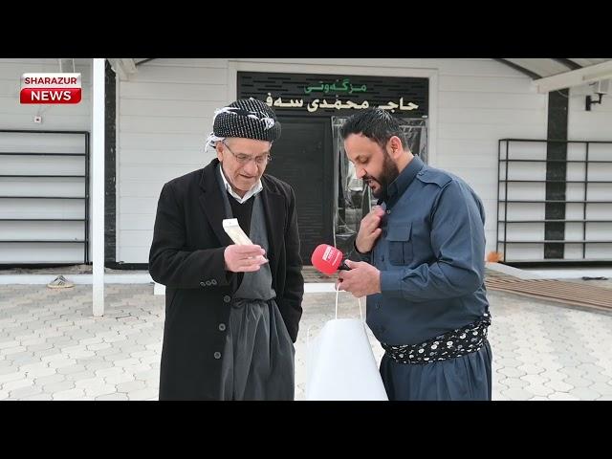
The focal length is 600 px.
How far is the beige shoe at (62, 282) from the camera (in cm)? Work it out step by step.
Edges: (47, 284), (74, 284)
True span parallel to the image plane ≈ 36.0 cm
Apparent span = 74 - 47 = 27 px
Distance = focal length * true span / apparent span = 600 * 36.0 / 27 = 800.0 cm
